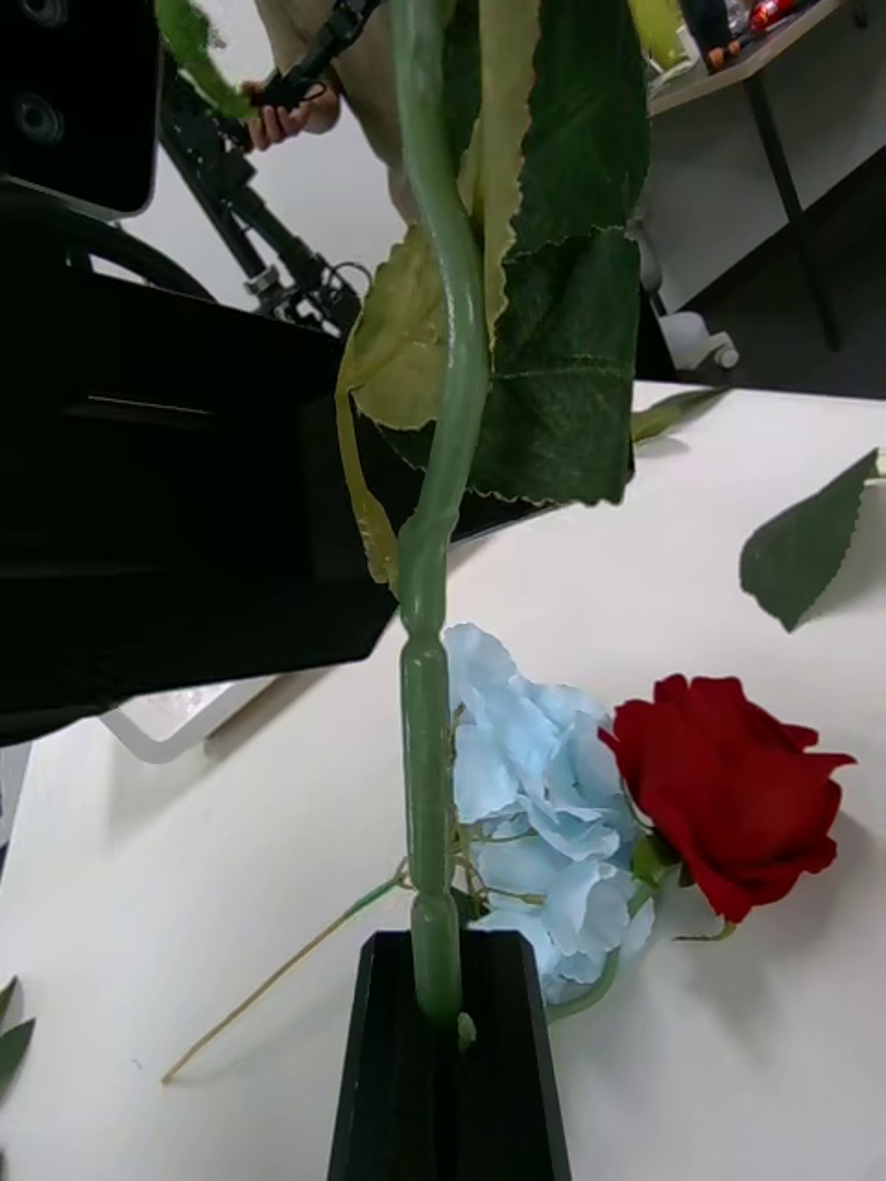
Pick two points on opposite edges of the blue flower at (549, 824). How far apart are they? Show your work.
Real size ≈ 12.8 cm
Endpoints: (522, 676), (581, 996)
Size in the image = √((581 - 522)² + (996 - 676)²) = 325 px
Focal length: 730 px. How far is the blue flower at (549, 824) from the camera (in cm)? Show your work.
Distance = focal length × real size / size in the image = 730 × 12.8 / 325 = 28.8 cm
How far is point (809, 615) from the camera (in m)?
0.352
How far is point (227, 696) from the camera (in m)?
0.577
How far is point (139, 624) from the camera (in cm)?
10.7
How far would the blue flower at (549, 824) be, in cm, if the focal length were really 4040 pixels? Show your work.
Distance = focal length × real size / size in the image = 4040 × 12.8 / 325 = 159.1 cm
